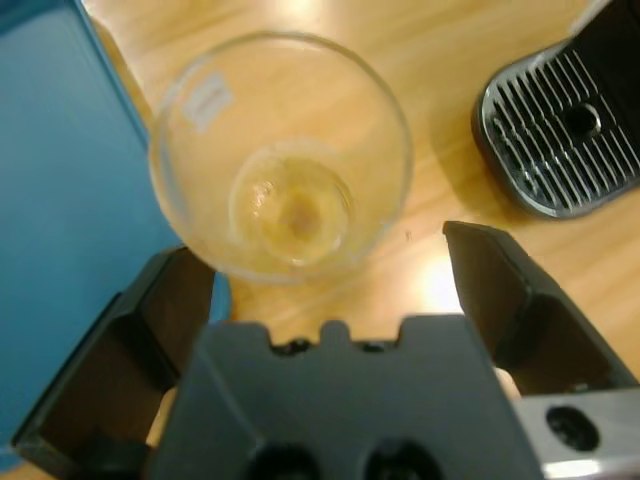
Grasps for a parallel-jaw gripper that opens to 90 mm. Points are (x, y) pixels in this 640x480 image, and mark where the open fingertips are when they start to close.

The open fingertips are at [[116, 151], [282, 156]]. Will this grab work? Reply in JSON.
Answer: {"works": true}

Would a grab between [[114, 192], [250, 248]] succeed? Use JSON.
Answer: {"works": false, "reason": "slips"}

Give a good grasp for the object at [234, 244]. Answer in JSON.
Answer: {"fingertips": [[146, 67], [293, 126]]}

